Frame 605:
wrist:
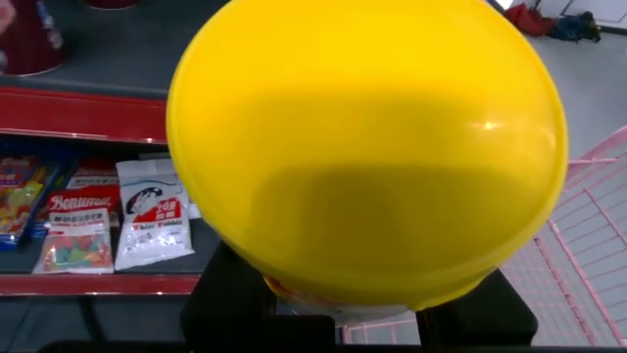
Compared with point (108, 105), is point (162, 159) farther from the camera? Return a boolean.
true
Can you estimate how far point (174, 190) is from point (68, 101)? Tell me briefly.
Point (68, 101) and point (174, 190) are 0.393m apart.
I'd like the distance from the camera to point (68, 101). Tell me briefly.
Point (68, 101) lies at roughly 0.283m from the camera.
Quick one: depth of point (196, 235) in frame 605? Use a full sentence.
The estimated depth of point (196, 235) in frame 605 from the camera is 0.656m.
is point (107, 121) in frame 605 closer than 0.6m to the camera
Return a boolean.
true
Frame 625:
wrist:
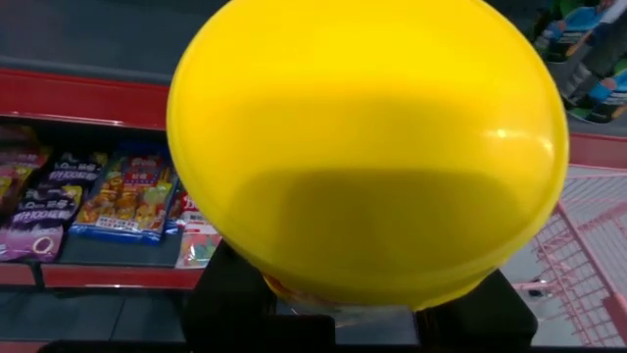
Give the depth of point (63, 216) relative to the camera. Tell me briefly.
In camera coordinates, point (63, 216) has a depth of 0.616m.
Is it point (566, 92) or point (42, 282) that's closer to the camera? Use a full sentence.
Of point (566, 92) and point (42, 282), nearest the camera position is point (566, 92).
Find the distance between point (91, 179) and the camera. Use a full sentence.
Seen from the camera, point (91, 179) lies at a depth of 0.670m.
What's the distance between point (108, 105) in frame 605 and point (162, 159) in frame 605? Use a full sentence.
The Euclidean distance from point (108, 105) in frame 605 to point (162, 159) in frame 605 measures 0.454m.
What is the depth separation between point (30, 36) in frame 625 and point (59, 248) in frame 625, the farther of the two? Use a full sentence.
Point (59, 248) in frame 625 sits deeper in the scene than point (30, 36) in frame 625, by 0.278m.
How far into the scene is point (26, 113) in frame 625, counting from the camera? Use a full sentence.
The distance between the camera and point (26, 113) in frame 625 comes out to 0.278m.
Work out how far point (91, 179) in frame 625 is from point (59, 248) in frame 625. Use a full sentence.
The distance from point (91, 179) in frame 625 to point (59, 248) in frame 625 is 0.150m.
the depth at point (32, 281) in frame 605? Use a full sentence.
Seen from the camera, point (32, 281) in frame 605 lies at a depth of 0.579m.
